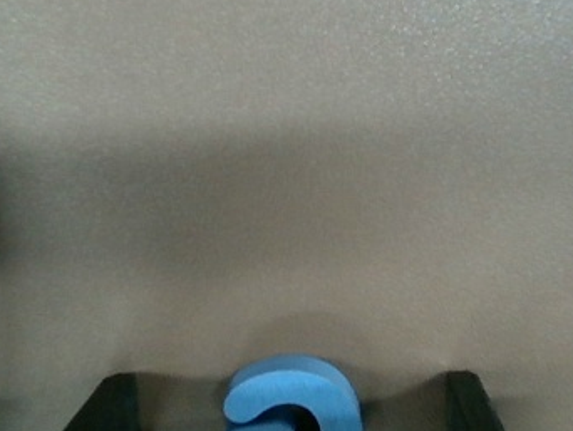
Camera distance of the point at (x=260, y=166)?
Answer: About 141 millimeters
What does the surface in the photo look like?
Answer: It is a plain greyish-tan surface with a slight sheen and some soft shadows.
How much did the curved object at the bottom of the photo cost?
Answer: The photo doesn't show its price, so I can't tell.
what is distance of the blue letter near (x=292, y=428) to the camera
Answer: About 148 millimeters
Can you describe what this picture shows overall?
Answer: A plain, greyish-tan surface fills most of the view, with soft shadows across it. At the bottom edge is a blue object with a curved top, partly cut off, between two dark gripper fingers.
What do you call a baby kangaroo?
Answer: A joey
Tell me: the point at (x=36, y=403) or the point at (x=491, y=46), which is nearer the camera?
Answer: The point at (x=491, y=46)
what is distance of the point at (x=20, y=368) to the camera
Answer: About 155 millimeters
